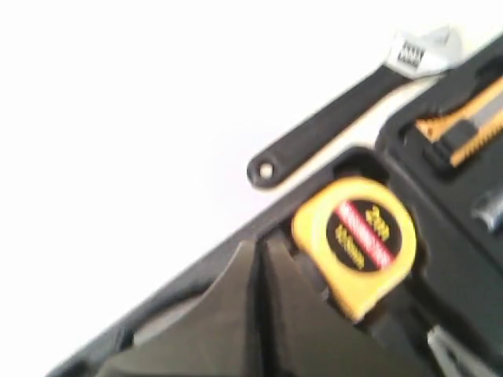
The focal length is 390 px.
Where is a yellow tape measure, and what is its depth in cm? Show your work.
Location: (356, 235)
Edge pixels: (320, 269), (406, 210)
Size in the image = sqrt((406 - 320)^2 + (269 - 210)^2) = 104 px
Actual size: about 6.1 cm
Distance from the camera = focal length * actual size / size in the image = 390 * 6.1 / 104 = 22.9 cm
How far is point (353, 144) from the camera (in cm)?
24.6
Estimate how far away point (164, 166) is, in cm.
24.5
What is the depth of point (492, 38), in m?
0.30
